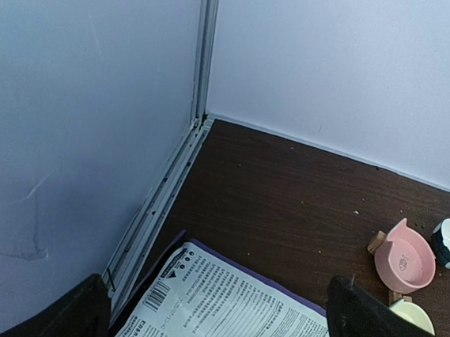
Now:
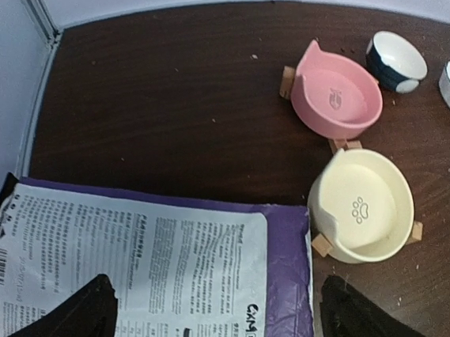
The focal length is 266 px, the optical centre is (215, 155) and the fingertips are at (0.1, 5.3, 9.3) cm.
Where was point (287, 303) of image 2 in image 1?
out of view
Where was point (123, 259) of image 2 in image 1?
[257, 326]
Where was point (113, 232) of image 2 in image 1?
[260, 307]
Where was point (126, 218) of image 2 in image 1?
[271, 301]
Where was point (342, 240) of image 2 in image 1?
out of view
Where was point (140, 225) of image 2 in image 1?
[278, 308]
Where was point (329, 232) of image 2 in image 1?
out of view
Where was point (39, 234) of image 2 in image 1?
[206, 288]
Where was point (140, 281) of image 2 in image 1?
out of view
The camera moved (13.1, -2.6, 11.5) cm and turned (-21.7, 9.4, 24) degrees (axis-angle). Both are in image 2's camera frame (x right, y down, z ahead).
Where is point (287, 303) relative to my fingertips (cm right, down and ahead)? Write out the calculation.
Same point in image 1: out of view, so can't triangulate
Estimated depth ≈ 22.2 cm
Right of the camera ≈ 6.9 cm
Down from the camera ≈ 14.1 cm
Offset = (right, down, depth) - fingertips = (6.9, 14.1, 22.2) - (0.1, 5.3, 9.3) = (6.8, 8.8, 12.9) cm
Between the fingers? no
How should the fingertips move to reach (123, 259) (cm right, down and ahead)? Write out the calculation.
Same point in image 1: (257, 326)
Lens distortion: too large to triangulate
Estimated depth ≈ 20.3 cm
Right of the camera ≈ -7.7 cm
Down from the camera ≈ 8.7 cm
Offset = (right, down, depth) - fingertips = (-7.7, 8.7, 20.3) - (0.1, 5.3, 9.3) = (-7.8, 3.4, 11.0) cm
Between the fingers? no
